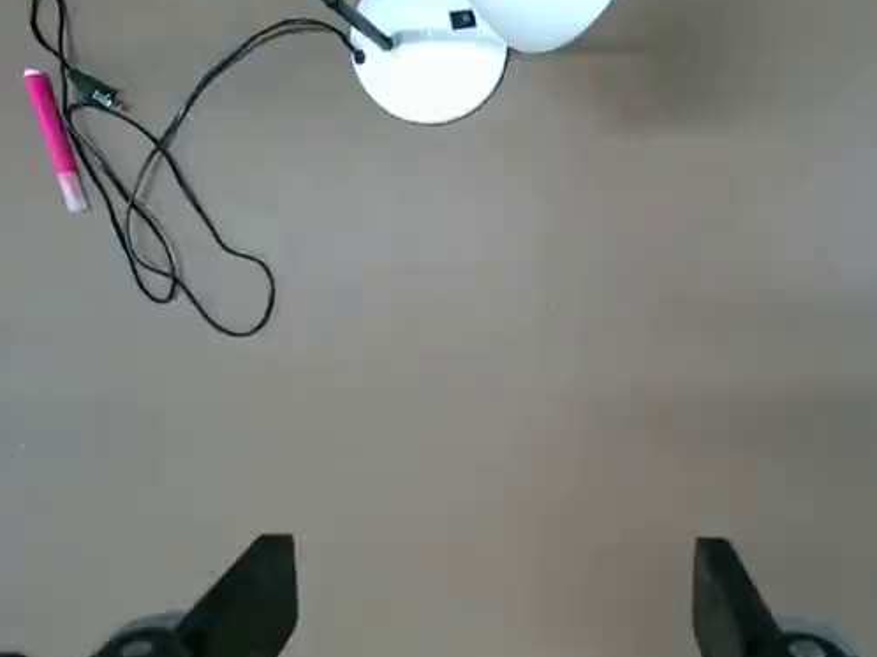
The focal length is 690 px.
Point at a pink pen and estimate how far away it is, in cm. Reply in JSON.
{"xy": [36, 83], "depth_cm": 62.2}
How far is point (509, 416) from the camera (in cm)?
63.1
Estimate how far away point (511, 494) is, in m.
0.64
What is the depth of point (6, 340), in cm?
66.0
